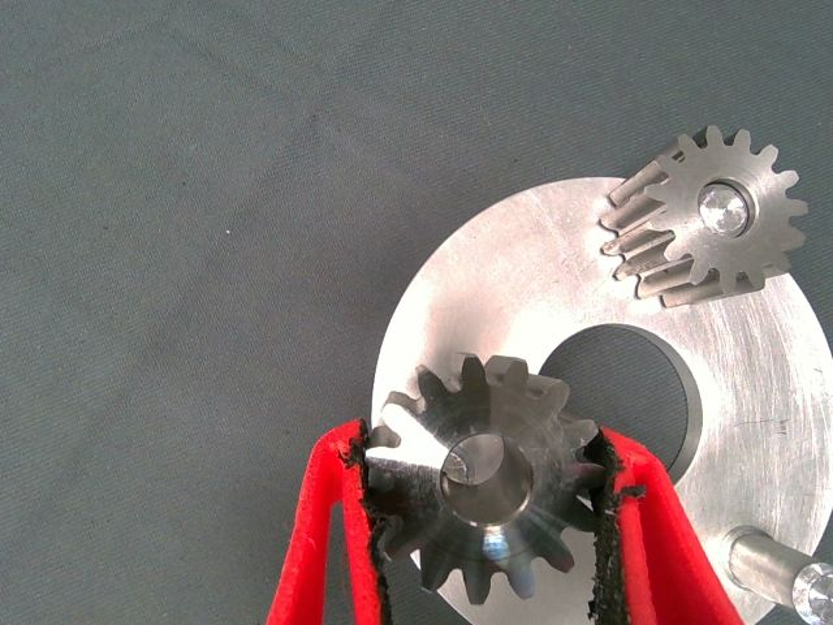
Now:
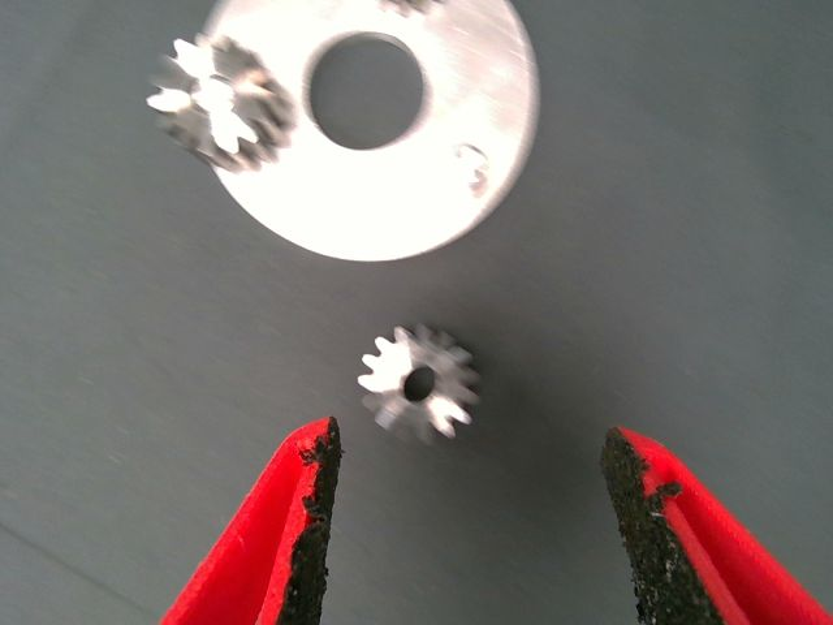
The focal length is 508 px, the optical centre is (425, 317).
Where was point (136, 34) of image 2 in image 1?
[253, 326]
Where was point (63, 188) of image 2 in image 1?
[126, 579]
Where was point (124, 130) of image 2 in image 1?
[231, 481]
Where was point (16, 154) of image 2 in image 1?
[50, 523]
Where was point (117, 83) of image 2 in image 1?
[222, 404]
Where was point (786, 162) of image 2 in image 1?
out of view
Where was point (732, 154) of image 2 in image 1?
out of view
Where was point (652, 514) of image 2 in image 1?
on the gripper
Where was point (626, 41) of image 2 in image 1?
out of view
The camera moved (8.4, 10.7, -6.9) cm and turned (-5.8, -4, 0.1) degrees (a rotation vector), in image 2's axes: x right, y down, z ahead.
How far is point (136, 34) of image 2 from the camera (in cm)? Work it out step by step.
In image 1: (253, 326)
Lens distortion: small
Without the rotation = (253, 326) rotated by (5.8, 4, -0.1) degrees = (291, 275)
Parallax in y = 275 - 34 = 241 px
Pixels from centre = 275 - 317 = -42 px
Depth = (focal length × move down - pixels from centre × move ahead) / parallax = (508 × 10.7 - (-42) × (-6.9)) / 241 = (5435.6 - 289.8) / 241 = 5145.8 / 241 = 21.4 cm
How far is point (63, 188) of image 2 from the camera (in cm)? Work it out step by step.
In image 1: (126, 579)
Lens distortion: small
Without the rotation = (126, 579) rotated by (5.8, 4, -0.1) degrees = (184, 509)
Parallax in y = 509 - 188 = 321 px
Pixels from centre = 509 - 317 = 192 px
Depth = (focal length × move down - pixels from centre × move ahead) / parallax = (508 × 10.7 - 192 × (-6.9)) / 321 = (5435.6 - (-1324.8)) / 321 = 6760.4 / 321 = 21.1 cm
